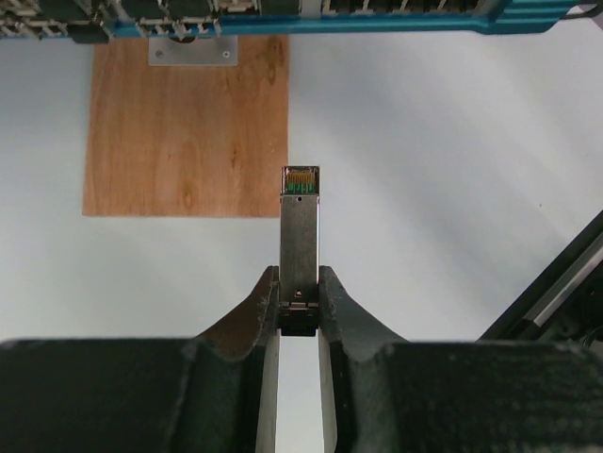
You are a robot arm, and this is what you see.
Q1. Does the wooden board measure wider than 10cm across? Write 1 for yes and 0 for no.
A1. 1

